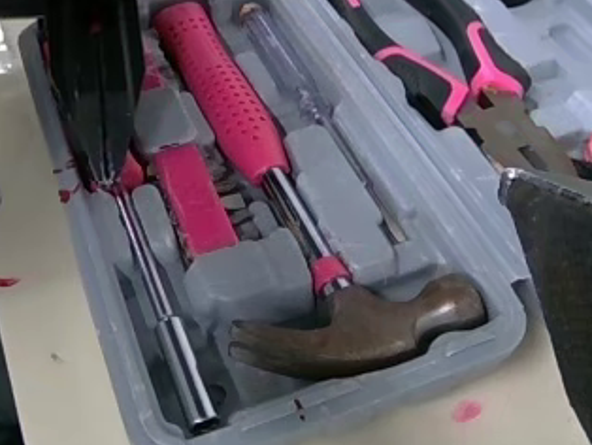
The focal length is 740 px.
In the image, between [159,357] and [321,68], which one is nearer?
[159,357]

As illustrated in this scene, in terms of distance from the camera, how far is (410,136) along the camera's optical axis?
267 mm

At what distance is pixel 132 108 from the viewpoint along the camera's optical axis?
9.73 inches

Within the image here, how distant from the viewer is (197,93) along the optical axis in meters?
0.279

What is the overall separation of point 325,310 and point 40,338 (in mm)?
89

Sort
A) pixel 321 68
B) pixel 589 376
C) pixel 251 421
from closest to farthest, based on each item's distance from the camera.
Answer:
pixel 589 376
pixel 251 421
pixel 321 68

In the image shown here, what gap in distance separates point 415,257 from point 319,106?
0.072 metres

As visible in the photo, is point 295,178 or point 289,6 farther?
point 289,6

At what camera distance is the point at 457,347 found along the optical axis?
0.723 feet

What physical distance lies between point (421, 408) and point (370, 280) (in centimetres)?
3.9

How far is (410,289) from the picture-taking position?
23.8 centimetres

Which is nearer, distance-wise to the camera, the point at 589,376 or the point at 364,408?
the point at 589,376

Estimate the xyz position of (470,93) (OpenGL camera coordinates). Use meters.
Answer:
(0.064, 0.049, -0.286)

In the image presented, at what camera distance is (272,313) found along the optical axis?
0.746ft

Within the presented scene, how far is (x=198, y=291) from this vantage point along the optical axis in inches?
8.85

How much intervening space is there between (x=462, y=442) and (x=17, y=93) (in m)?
0.211

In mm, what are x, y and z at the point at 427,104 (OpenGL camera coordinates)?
(47, 44, -281)

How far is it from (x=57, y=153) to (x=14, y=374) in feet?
0.253

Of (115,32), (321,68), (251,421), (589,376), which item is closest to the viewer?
(589,376)

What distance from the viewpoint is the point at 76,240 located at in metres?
0.233

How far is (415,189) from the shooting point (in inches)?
9.98

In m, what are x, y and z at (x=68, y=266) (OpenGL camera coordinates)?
(-0.078, -0.015, -0.248)
